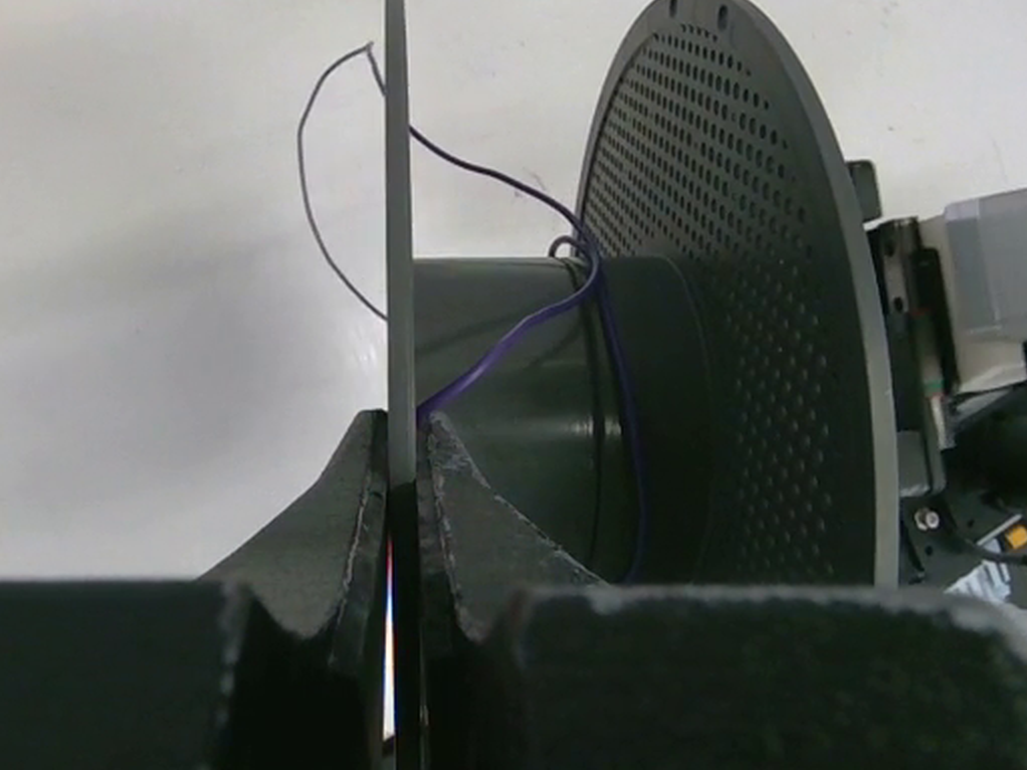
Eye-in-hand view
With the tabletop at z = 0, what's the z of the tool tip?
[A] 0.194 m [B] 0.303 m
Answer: B
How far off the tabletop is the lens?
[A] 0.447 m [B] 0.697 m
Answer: A
